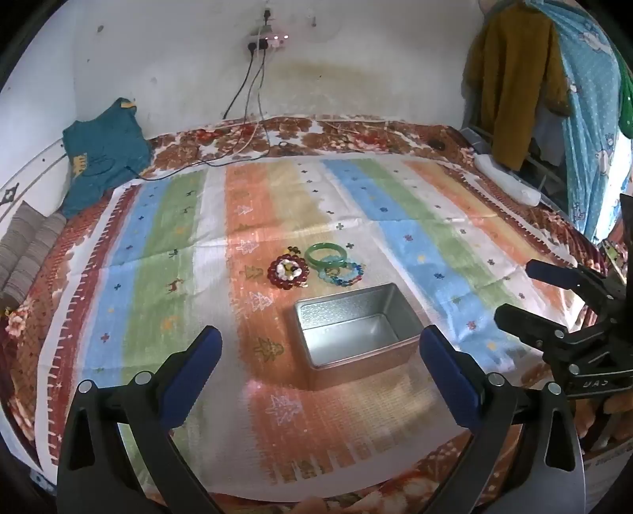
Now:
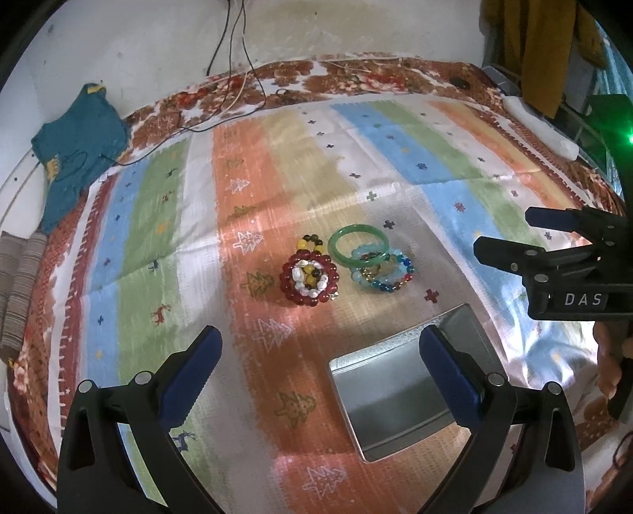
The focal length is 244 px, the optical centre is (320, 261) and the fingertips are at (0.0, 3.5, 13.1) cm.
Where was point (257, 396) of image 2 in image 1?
[242, 336]
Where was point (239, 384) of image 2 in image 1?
[230, 327]
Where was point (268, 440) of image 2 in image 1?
[245, 367]
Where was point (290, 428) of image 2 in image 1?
[263, 361]
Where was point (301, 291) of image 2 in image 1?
[282, 277]
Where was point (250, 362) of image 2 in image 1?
[240, 315]
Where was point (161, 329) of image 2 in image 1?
[173, 295]
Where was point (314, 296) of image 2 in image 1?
[290, 280]
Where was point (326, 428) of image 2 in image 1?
[289, 369]
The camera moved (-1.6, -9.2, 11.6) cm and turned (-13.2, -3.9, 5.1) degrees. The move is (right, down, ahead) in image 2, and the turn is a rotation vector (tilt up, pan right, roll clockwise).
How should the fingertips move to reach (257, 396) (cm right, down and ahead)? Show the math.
Match in image 1: (242, 336)
Lens distortion: too large to triangulate
Estimated depth: about 20.4 cm
Right of the camera: about -6.1 cm
Down from the camera: about 13.1 cm
From the fingertips = (right, down, depth) - fingertips = (-6.1, 13.1, 20.4) - (0.0, 3.5, 13.1) = (-6.1, 9.6, 7.3) cm
Between the fingers? no
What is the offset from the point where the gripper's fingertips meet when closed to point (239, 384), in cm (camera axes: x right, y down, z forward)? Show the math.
Match in image 1: (230, 327)
Lens distortion: too large to triangulate
Estimated depth: about 21.1 cm
Right of the camera: about -8.1 cm
Down from the camera: about 12.3 cm
From the fingertips = (right, down, depth) - fingertips = (-8.1, 12.3, 21.1) - (0.0, 3.5, 13.1) = (-8.1, 8.8, 8.0) cm
Between the fingers? no
